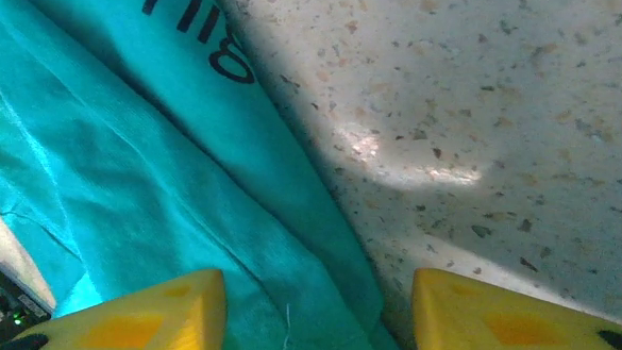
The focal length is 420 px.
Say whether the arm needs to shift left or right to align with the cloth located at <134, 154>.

Left, judging by the image.

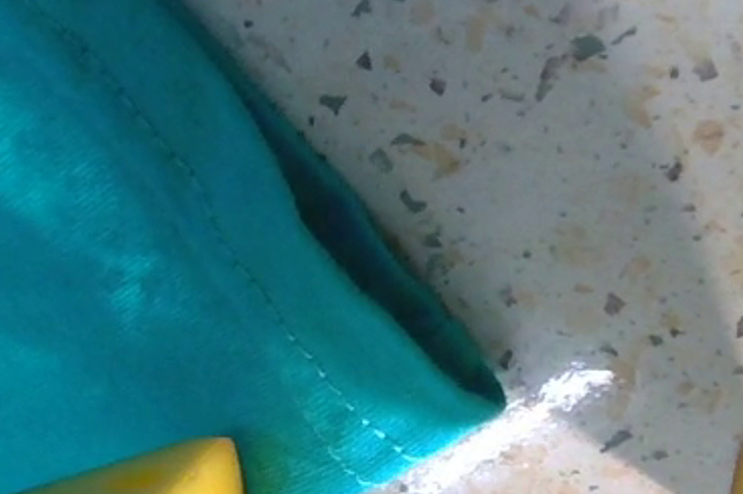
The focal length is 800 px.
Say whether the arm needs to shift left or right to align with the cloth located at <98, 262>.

Left, judging by the image.

